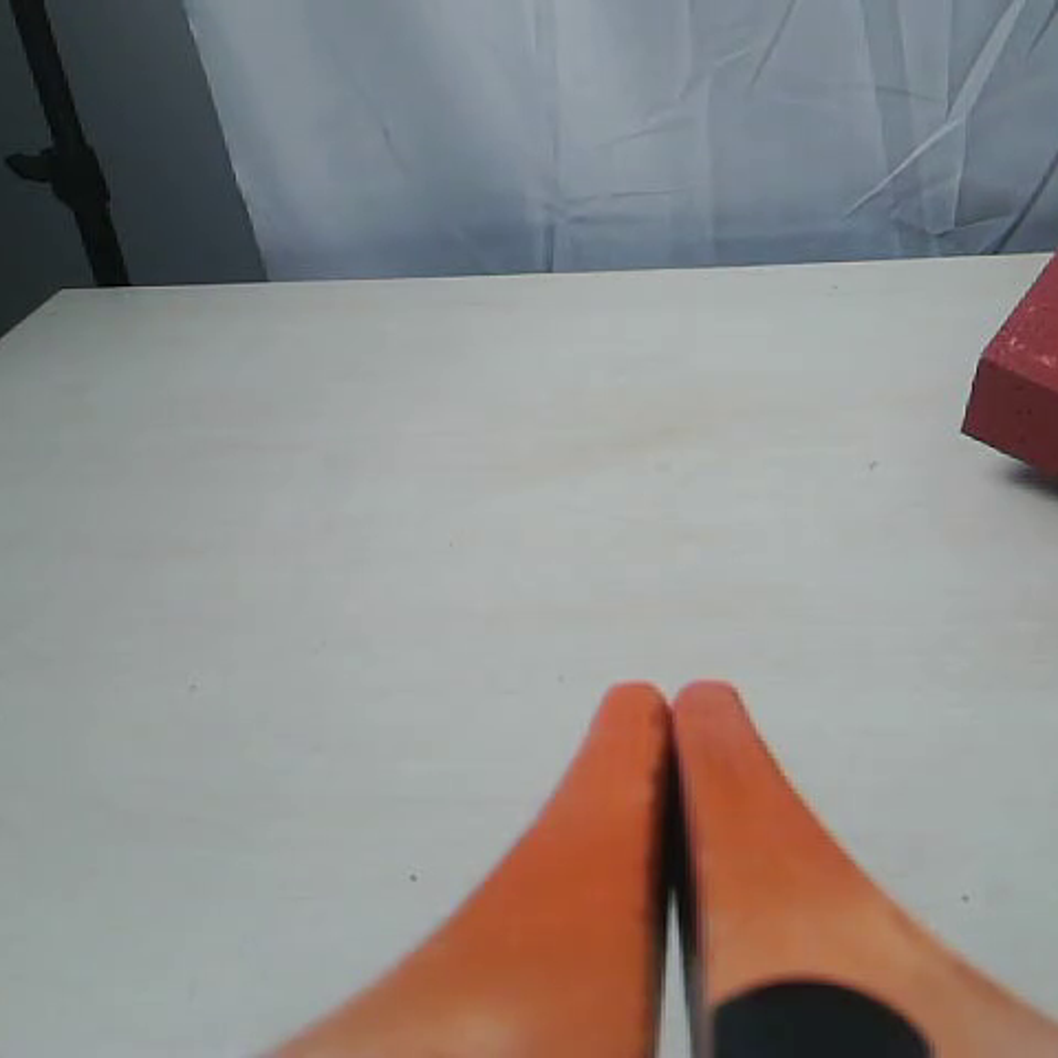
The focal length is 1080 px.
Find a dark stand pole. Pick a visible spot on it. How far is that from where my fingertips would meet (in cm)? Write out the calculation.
Where the fingertips would meet: pixel (673, 770), depth ≈ 12.0 cm
Dark stand pole: pixel (67, 166), depth ≈ 70.5 cm
Ahead = object depth - fingertip depth = 70.5 - 12.0 = 58.5 cm
Right of the fingertips ≈ -38.1 cm
Down from the fingertips ≈ -23.4 cm
Total distance = sqrt(ahead^2 + right^2 + down^2) = sqrt(58.5^2 + (-38.1)^2 + (-23.4)^2) = 73.6 cm
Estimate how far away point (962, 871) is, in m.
0.302
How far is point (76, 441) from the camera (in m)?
0.529
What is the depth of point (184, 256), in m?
0.756
